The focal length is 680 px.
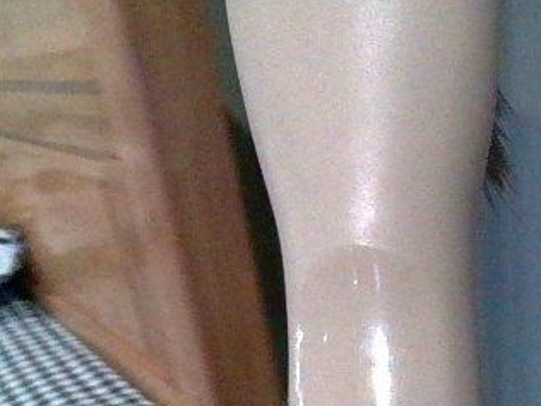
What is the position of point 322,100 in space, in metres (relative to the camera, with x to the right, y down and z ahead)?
(0.006, -0.012, 0.084)

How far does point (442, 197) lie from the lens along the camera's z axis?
0.260ft

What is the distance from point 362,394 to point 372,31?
0.043 m

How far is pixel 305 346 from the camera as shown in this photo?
7.6cm

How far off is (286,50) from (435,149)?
23 mm

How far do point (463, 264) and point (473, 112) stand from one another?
0.063ft

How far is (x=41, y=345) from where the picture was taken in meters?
0.874

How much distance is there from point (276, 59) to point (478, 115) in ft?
0.087

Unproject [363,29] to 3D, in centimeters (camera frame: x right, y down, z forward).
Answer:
(1.1, -2.1, 8.4)

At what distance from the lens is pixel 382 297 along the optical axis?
0.074 m

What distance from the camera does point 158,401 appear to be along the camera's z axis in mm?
613

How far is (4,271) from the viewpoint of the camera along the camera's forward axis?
0.970 m

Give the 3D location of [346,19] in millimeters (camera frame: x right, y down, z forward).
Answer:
(9, -22, 85)

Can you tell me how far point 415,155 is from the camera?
8.0 centimetres

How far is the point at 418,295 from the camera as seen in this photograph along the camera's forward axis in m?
0.074

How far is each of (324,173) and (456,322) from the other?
2.3 cm

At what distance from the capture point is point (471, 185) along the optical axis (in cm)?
8.3
